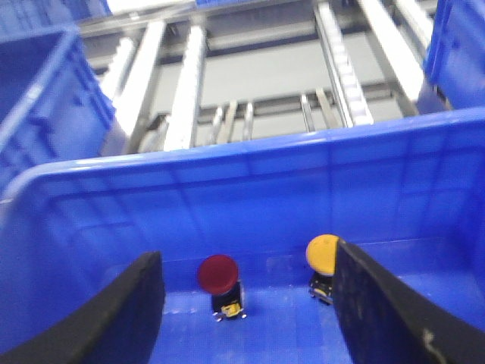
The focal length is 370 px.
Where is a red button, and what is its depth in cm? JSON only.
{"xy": [217, 273], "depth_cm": 33.9}
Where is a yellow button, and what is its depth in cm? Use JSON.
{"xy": [322, 248], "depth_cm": 33.4}
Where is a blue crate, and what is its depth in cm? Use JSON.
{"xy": [56, 113], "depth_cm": 48.9}
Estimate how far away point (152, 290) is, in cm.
10.3
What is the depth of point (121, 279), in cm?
9.4
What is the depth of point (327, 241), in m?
0.34
